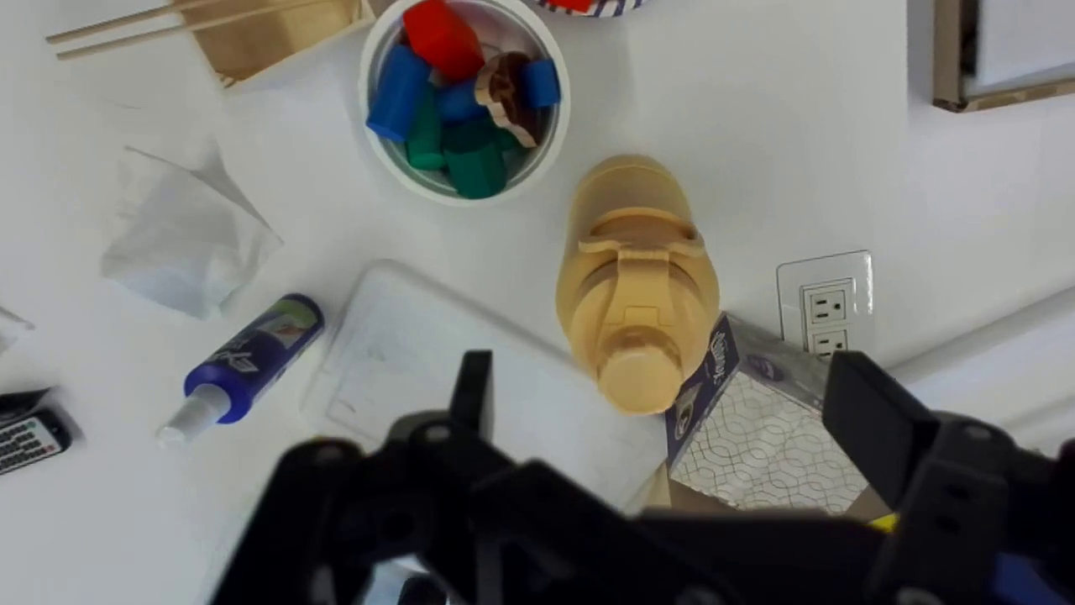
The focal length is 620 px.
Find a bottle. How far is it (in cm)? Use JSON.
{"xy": [637, 286], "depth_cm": 27.2}
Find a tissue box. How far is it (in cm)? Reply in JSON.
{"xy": [768, 437], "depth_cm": 45.4}
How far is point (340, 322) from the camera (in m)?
0.573
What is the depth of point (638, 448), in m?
0.593
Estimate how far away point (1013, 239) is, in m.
0.490
